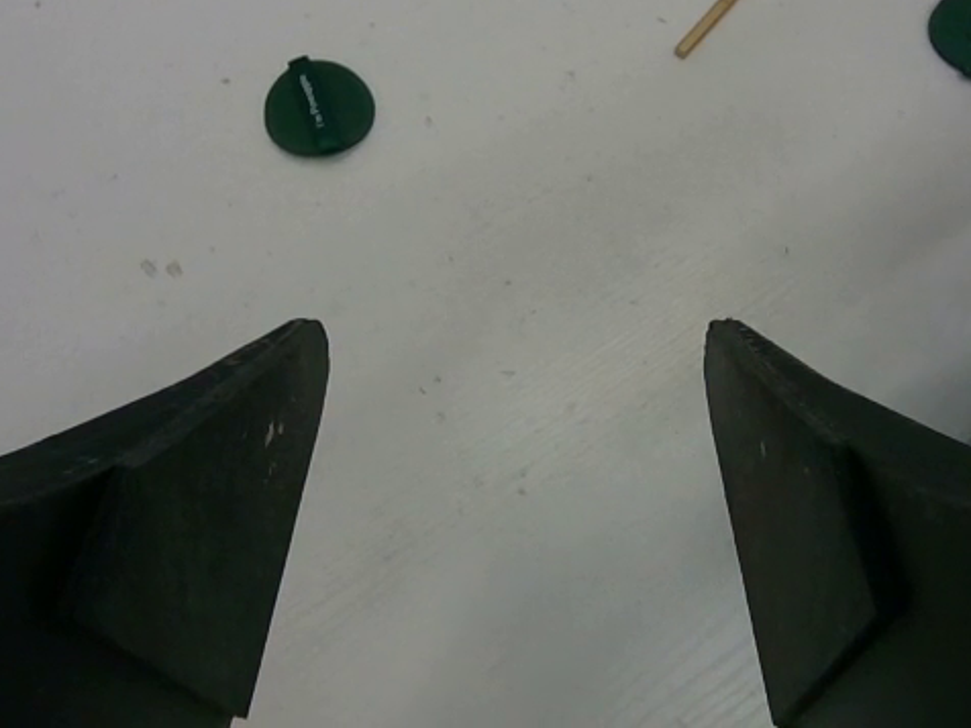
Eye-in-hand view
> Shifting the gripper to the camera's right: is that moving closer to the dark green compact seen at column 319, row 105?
no
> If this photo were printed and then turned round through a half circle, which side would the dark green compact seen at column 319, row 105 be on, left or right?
right
